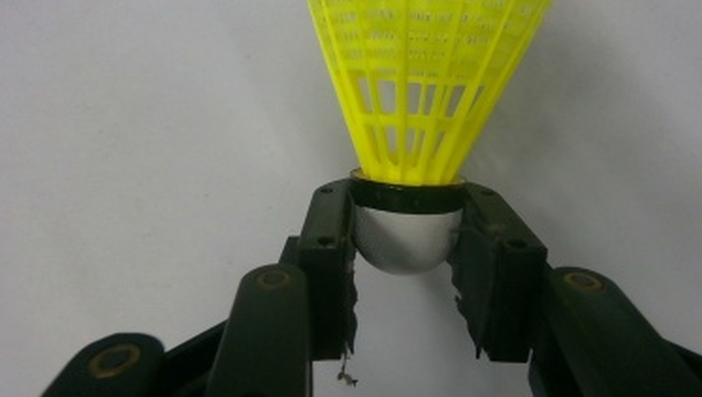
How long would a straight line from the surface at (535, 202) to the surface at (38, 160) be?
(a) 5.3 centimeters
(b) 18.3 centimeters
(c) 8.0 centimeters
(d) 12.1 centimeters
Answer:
b
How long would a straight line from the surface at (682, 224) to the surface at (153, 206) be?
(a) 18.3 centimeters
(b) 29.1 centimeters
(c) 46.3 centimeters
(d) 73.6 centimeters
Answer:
a
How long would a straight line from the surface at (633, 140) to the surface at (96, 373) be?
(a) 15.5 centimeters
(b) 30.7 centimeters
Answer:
a
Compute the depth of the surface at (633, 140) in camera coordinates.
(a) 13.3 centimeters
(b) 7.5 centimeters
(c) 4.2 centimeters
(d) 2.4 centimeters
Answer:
a
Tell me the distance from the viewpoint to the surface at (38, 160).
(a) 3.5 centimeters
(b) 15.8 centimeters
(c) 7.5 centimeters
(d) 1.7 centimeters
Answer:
b
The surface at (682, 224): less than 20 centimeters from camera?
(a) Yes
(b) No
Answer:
a
